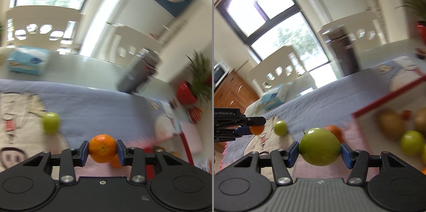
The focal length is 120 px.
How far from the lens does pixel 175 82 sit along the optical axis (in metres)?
0.723

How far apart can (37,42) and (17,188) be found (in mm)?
583

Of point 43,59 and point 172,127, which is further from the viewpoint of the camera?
point 172,127

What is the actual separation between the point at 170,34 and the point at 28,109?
934mm

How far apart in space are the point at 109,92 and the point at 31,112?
24.3 cm

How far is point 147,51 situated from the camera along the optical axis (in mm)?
346

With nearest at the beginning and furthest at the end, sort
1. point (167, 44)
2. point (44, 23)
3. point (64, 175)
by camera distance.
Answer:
point (64, 175) → point (44, 23) → point (167, 44)

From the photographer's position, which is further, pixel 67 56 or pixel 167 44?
pixel 167 44

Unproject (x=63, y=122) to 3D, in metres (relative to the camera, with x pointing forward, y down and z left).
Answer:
(0.284, 0.040, 0.105)

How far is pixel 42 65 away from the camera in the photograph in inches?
12.75

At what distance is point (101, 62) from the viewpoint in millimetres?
523

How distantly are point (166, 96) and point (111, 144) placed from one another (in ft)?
2.051

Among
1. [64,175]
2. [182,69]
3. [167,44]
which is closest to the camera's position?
[64,175]

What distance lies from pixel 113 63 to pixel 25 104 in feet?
1.412

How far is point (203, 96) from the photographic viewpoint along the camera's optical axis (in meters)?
0.554

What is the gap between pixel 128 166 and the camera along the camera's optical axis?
295 millimetres

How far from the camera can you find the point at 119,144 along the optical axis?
118 millimetres

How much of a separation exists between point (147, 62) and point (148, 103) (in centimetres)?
16.5

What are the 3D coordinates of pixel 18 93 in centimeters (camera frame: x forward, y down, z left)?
(25.7, -3.8, 22.8)

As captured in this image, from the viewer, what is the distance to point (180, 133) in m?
0.379

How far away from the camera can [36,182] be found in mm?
48

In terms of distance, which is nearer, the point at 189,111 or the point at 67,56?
the point at 67,56

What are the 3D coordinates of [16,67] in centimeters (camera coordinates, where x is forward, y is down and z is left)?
(29.9, -13.2, 28.5)
